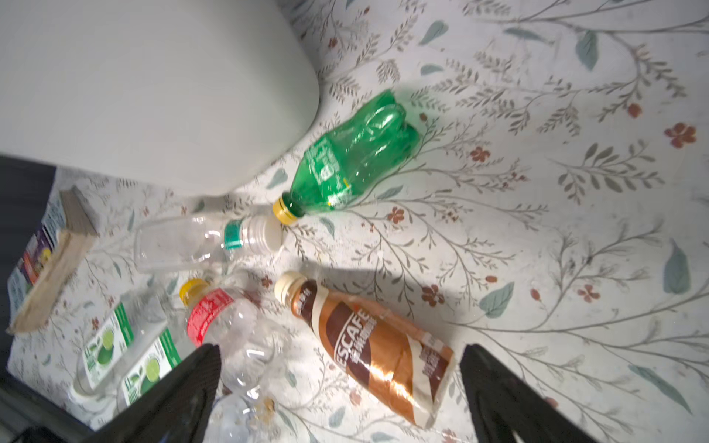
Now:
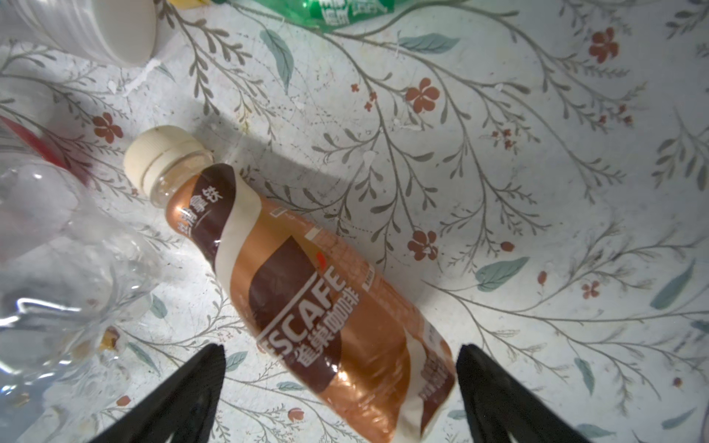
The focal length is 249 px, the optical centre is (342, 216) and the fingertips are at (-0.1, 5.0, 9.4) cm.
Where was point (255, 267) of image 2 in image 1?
[326, 318]
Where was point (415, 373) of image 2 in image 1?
[415, 357]
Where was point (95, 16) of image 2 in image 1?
[265, 240]
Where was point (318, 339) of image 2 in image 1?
[358, 345]
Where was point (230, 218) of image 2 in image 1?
[315, 300]
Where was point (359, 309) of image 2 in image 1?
[377, 327]
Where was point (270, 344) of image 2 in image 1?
[339, 355]
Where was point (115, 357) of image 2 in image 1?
[272, 424]
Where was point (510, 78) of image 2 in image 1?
[437, 189]
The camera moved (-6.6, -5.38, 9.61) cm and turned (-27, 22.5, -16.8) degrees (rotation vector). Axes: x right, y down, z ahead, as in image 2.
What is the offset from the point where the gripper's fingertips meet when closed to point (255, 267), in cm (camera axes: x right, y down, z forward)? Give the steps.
Match in image 1: (326, 318)
Lens distortion: small, but non-square pixels can throw off triangulation
Depth ≈ 9.5 cm
Right of the camera = (x - centre x) · depth / focal length = (255 - 342) · 9.5 / 249 = -3.3 cm
Down from the camera = (y - centre y) · depth / focal length = (267 - 216) · 9.5 / 249 = 1.9 cm
From the fingertips = (right, down, depth) - fingertips = (-3.3, 1.9, 9.5) - (-0.1, 5.0, 9.4) = (-3.2, -3.1, 0.1) cm
If I closed now, would that point be between the fingertips? no
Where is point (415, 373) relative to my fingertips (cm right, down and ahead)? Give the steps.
Match in image 1: (415, 357)
Lens distortion: small
With the camera's turn undone = (415, 357) rotated by (27, -22.5, 16.8) degrees = (290, 226)
Parallax in y = 226 - 373 = -147 px
Pixels from centre = 226 - 216 = 10 px
Depth = (focal length · move down - pixels from centre · move ahead) / parallax = (249 · (-5.38) - 10 · 9.61) / (-147) = (-1339.62 - 96.1) / (-147) = -1435.72 / (-147) = 9.8 cm
Right of the camera ≈ 2.9 cm
Down from the camera ≈ 5.8 cm
From the fingertips = (right, down, depth) - fingertips = (2.9, 5.8, 9.8) - (-0.1, 5.0, 9.4) = (3.0, 0.8, 0.4) cm
If I closed now, would that point be between the fingertips? maybe
